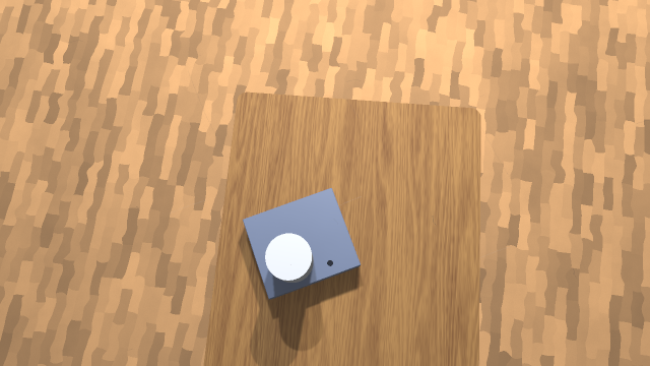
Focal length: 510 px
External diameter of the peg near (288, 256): 3.8 centimetres
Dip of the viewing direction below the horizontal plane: 77 degrees
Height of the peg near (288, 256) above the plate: 4.7 centimetres
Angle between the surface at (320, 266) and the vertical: 90 degrees
